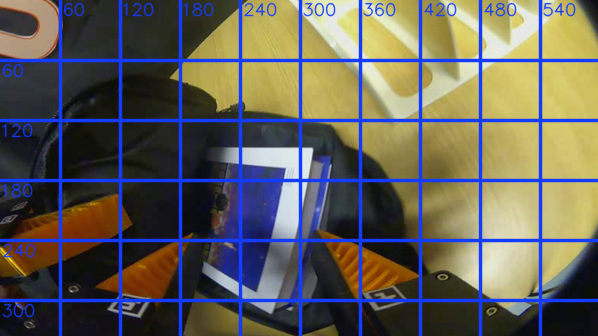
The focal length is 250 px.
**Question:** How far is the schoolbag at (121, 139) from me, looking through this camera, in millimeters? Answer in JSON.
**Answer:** {"answer_mm": 134}

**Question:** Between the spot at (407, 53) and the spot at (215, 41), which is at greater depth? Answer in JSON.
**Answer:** {"answer": "spot at (215, 41)"}

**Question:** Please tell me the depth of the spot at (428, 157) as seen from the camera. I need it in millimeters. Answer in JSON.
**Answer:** {"answer_mm": 204}

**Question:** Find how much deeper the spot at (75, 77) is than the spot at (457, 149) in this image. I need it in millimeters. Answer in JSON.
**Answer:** {"answer_mm": 263}

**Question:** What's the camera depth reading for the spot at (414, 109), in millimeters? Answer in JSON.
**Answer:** {"answer_mm": 217}

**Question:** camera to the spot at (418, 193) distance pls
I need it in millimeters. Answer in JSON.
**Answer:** {"answer_mm": 203}

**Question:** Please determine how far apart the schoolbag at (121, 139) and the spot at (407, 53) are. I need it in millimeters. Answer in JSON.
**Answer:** {"answer_mm": 285}

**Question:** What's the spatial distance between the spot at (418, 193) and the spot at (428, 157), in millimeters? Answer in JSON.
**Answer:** {"answer_mm": 37}

